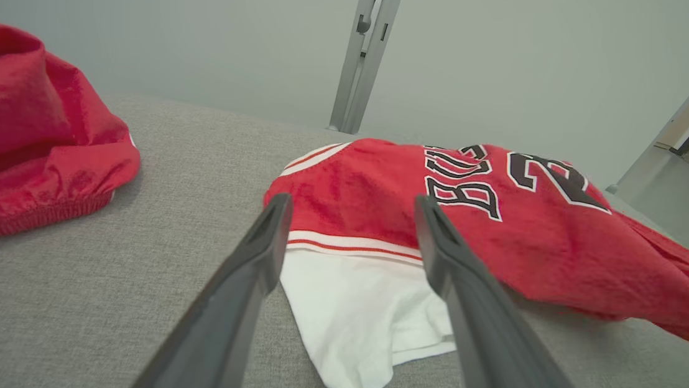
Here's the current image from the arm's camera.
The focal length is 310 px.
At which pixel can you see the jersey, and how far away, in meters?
(505, 222), 0.232 metres

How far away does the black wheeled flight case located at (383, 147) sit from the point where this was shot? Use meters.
The camera can't see the black wheeled flight case from here.

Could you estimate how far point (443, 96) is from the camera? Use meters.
roughly 0.758 metres

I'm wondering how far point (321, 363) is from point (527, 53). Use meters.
roughly 0.833 metres

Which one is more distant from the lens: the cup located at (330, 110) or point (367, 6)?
I can't find the cup in this picture.

